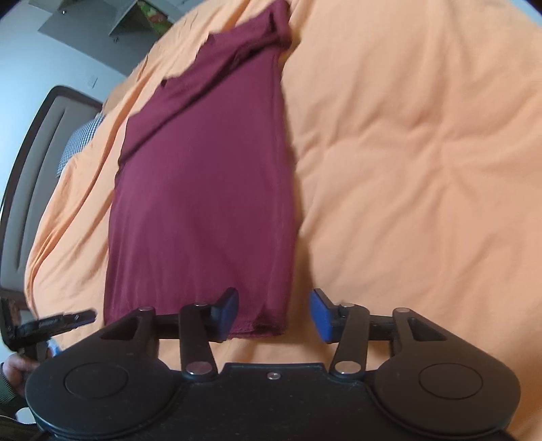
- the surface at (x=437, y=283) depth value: 5.0 inches
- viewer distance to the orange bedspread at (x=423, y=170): 6.0 inches
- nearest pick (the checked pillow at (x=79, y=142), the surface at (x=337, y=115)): the surface at (x=337, y=115)
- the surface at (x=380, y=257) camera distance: 6.0 inches
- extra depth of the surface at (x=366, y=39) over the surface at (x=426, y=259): 2.4 inches
